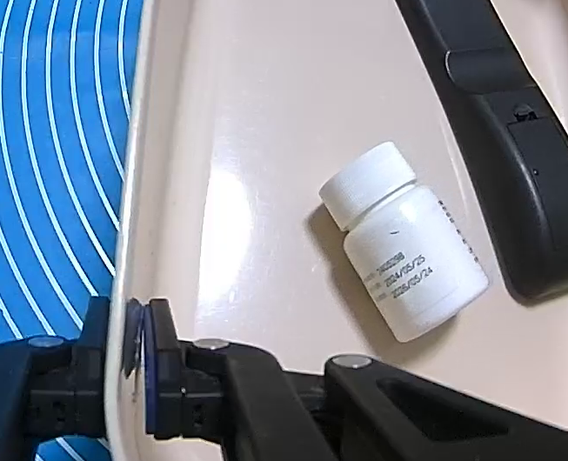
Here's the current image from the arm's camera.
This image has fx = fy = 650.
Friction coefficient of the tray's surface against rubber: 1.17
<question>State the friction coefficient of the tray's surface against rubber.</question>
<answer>1.17</answer>
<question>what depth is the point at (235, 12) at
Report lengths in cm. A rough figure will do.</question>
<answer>27cm from the camera.</answer>
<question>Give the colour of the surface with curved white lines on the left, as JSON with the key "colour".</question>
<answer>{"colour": "blue"}</answer>
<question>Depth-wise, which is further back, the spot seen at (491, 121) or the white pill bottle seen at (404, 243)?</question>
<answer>The spot seen at (491, 121), I'd say.</answer>
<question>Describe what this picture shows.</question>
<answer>A small white bottle with printed dates lies on its side in a pale beige tray near a black handheld object, with a black gripper at the bottom and a blue surface with curved white lines on the left.</answer>
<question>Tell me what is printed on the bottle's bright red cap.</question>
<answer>The cap is white, with no visible print.</answer>
